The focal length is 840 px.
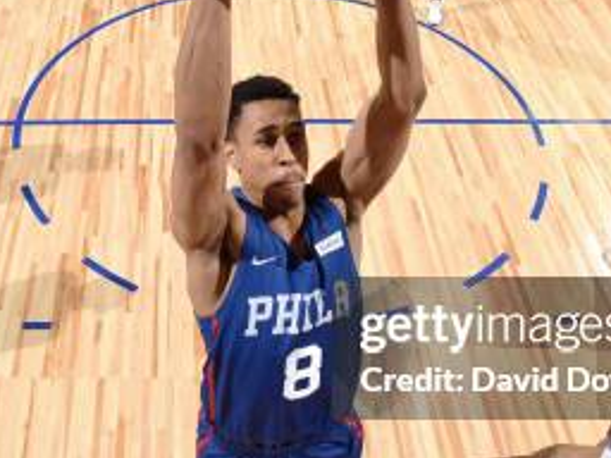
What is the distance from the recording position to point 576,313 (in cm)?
480

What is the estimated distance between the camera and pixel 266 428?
2665mm

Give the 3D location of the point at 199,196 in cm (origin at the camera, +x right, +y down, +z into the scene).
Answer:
(-25, -8, 196)

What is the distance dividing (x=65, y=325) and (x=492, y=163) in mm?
2973

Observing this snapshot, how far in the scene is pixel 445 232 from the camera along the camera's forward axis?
203 inches

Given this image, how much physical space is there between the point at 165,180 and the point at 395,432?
218 cm

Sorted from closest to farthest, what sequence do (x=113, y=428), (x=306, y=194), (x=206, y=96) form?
(x=206, y=96) → (x=306, y=194) → (x=113, y=428)

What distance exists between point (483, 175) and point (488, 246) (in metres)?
0.68

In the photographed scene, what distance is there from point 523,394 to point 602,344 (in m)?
0.63

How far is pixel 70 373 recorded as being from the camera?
163 inches

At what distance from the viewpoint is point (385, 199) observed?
5335 millimetres

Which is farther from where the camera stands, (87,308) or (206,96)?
(87,308)

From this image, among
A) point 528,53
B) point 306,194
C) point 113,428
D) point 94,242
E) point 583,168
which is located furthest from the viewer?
point 528,53

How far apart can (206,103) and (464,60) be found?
5119mm

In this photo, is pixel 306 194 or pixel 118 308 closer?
pixel 306 194

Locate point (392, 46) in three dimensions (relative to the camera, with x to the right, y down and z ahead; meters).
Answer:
(0.21, -0.45, 2.08)

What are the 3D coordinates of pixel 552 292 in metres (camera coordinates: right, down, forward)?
(1.34, 0.34, 4.87)

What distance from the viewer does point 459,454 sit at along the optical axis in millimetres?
4028

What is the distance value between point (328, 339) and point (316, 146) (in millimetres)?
3164

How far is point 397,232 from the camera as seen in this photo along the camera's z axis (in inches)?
201

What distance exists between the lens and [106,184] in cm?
519

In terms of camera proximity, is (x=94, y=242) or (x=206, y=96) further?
(x=94, y=242)

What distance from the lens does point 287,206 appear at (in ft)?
7.90
